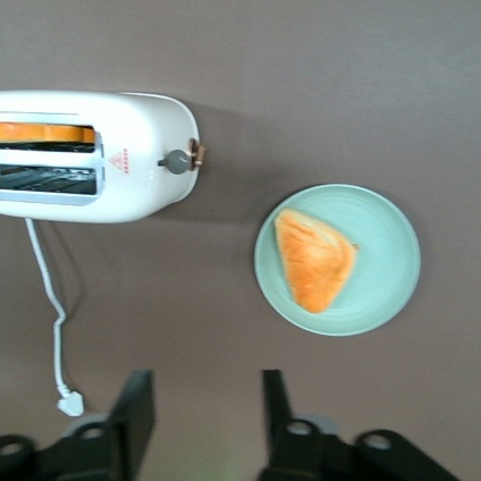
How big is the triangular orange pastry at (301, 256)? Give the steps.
True span ≈ 10.2 cm
Edge pixels: (277, 240), (344, 285)
Apparent span = √((344 - 277)² + (285 - 240)²) = 81 px
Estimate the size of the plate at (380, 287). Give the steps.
True span ≈ 20.3 cm
Edge pixels: (254, 259), (420, 259)
Apparent span = 420 - 254 = 166 px
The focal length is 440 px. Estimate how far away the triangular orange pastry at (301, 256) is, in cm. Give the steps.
Distance = focal length · true span / apparent span = 440 · 10.2 / 81 = 55.4 cm
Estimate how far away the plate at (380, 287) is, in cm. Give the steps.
Distance = focal length · true span / apparent span = 440 · 20.3 / 166 = 53.8 cm
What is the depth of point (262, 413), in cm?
63.8
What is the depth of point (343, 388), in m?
0.606
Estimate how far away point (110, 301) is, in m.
0.640
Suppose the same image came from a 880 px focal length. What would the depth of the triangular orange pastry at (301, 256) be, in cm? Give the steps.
Distance = focal length · true span / apparent span = 880 · 10.2 / 81 = 110.8 cm
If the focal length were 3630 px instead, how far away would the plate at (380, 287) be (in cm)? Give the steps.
Distance = focal length · true span / apparent span = 3630 · 20.3 / 166 = 443.9 cm
